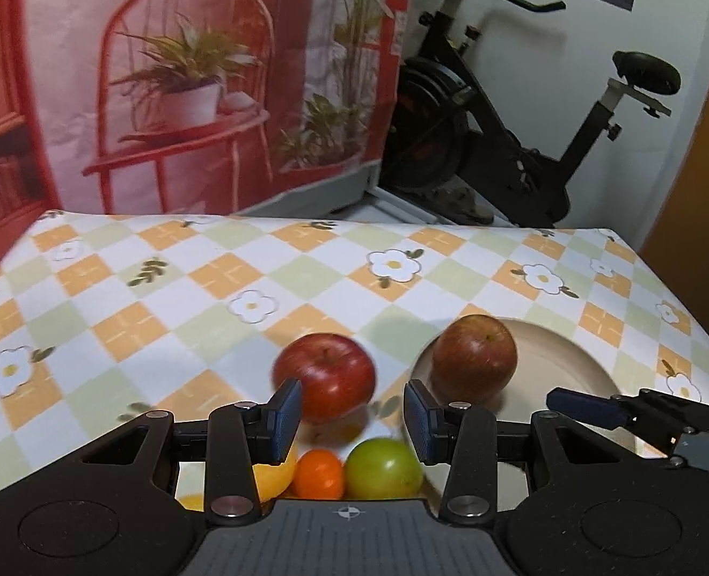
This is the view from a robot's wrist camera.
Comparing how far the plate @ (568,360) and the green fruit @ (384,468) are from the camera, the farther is the plate.
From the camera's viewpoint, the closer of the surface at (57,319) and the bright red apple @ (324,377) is the bright red apple @ (324,377).
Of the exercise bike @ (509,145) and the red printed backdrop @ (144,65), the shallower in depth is the red printed backdrop.
